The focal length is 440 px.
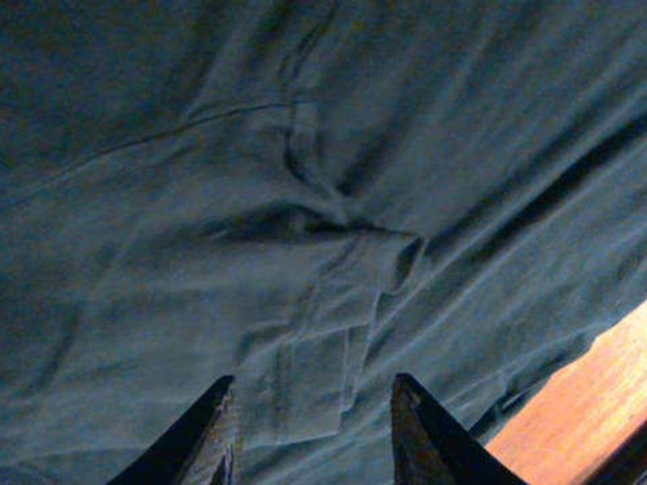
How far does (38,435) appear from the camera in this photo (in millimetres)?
142

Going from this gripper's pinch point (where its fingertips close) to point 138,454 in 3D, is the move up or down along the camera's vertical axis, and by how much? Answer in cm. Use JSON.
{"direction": "down", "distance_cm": 4.6}

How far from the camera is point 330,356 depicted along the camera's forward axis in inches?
7.03

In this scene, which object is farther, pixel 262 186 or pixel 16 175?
pixel 262 186

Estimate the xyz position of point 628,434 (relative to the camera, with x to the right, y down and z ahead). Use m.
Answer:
(0.240, 0.151, 0.343)

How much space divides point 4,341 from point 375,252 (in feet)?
0.401

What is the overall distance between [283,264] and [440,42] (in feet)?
0.292

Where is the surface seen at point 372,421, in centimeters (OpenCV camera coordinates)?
(2.3, 8.5, 20.8)

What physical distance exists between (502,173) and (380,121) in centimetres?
6.1

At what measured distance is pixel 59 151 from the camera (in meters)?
0.112

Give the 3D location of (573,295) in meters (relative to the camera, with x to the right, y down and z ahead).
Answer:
(0.132, 0.028, 0.231)

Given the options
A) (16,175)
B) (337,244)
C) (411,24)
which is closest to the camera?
(16,175)

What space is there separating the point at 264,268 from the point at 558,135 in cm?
13.0

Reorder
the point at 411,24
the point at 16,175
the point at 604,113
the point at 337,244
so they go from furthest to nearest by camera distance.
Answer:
the point at 604,113 > the point at 337,244 > the point at 411,24 > the point at 16,175

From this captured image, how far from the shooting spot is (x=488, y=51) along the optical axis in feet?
0.487

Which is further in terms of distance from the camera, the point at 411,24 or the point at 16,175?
the point at 411,24

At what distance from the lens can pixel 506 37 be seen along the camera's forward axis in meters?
0.149

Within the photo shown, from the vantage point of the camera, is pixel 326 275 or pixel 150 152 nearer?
pixel 150 152

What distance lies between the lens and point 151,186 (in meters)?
0.124

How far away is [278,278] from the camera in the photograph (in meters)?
0.154

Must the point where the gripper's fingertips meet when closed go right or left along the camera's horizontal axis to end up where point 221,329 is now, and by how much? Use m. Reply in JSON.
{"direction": "left", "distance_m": 0.034}

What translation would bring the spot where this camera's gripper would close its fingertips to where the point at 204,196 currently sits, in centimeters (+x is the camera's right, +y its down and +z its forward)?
(-3.4, -4.8, 3.6)

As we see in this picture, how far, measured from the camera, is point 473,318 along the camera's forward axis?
0.678ft

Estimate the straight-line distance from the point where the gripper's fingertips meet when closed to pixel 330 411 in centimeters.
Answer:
10.5

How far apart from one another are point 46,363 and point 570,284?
0.233 meters

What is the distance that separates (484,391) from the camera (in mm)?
236

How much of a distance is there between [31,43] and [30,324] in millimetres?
77
